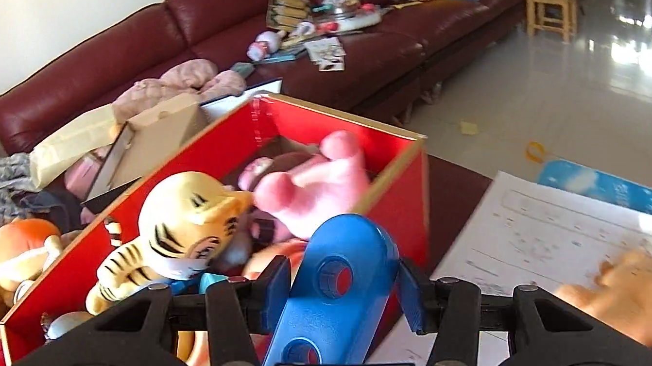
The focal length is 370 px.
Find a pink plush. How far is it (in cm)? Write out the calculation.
Position in the image: (303, 199)
Edge pixels: (274, 215), (363, 157)
Size in the image = √((363 − 274)² + (215 − 157)²) = 106 px
True size ≈ 10.1 cm
Depth = focal length × true size ÷ size in the image = 370 × 10.1 ÷ 106 = 35.3 cm
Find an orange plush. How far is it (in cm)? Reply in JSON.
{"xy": [643, 298], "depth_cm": 25.7}
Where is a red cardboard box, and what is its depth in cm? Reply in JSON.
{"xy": [395, 201], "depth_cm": 35.0}
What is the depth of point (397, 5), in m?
1.770
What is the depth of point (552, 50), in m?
2.048
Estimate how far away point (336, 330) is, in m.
0.118
